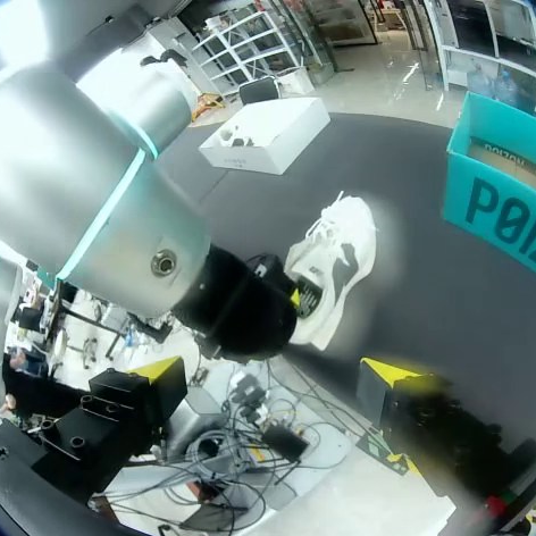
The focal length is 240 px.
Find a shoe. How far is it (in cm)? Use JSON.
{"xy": [333, 266], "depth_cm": 34.2}
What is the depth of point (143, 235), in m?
0.108
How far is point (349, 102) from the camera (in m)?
2.094
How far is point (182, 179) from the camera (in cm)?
93.5
